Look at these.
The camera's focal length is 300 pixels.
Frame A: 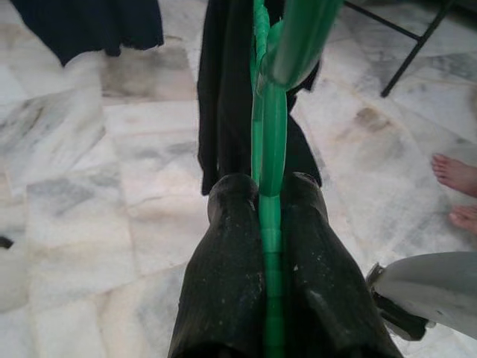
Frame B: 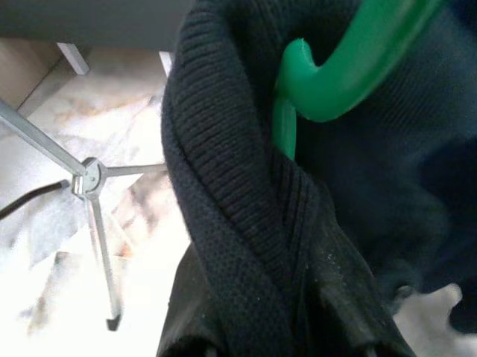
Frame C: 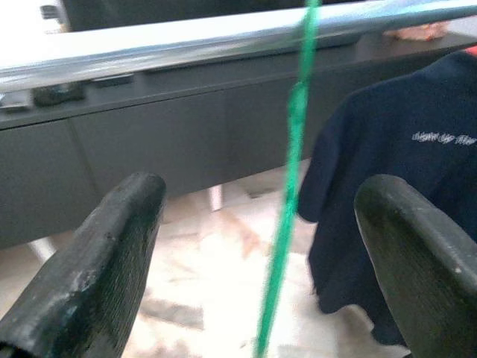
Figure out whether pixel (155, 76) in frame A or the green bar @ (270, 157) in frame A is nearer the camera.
The green bar @ (270, 157) in frame A
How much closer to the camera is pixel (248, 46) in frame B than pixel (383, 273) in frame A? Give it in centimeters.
33.7 cm
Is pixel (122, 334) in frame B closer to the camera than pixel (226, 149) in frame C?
Yes
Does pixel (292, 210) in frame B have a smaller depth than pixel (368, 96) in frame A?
Yes
